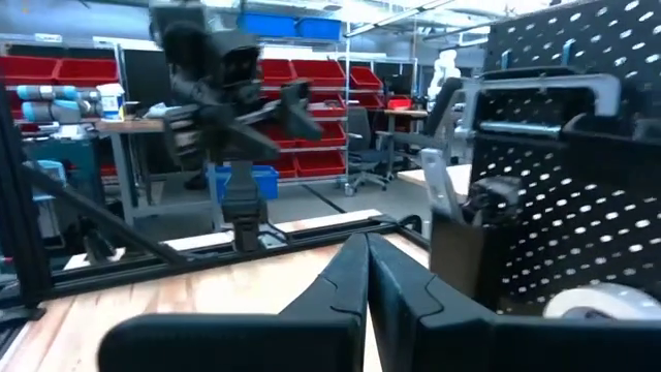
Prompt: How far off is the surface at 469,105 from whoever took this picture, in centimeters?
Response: 45.9

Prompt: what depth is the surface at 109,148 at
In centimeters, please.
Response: 237.8

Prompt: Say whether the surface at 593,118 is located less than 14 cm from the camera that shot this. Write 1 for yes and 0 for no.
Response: 0

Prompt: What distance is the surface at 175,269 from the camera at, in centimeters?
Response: 65.2

